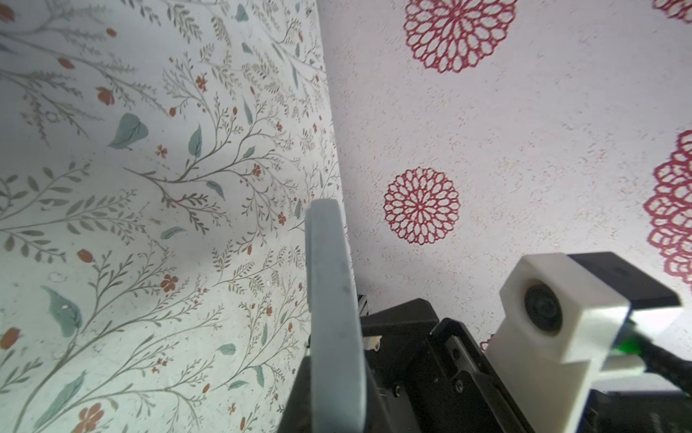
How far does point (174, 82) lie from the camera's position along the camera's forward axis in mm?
241

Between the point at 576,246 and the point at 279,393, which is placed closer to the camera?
the point at 279,393

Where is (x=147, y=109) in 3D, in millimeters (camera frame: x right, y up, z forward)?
(-161, 81, 215)

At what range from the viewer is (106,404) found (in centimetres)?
17.4

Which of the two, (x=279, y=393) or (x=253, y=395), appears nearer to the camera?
(x=253, y=395)

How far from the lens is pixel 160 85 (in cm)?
22.8

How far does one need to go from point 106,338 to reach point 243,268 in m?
0.136

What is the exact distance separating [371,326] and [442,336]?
55mm

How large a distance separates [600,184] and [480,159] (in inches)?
8.17

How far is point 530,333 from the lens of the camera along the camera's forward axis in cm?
12.6

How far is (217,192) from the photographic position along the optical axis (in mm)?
279

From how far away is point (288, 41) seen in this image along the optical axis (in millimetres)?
443

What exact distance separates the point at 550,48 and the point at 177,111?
0.632 metres

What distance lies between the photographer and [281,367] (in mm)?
356

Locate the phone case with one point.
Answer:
[330,289]

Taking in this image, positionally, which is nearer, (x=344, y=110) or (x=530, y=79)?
(x=530, y=79)

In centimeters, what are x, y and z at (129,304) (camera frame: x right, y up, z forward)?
(-15.6, -5.9, 19.2)

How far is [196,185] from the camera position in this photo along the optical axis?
10.03 inches
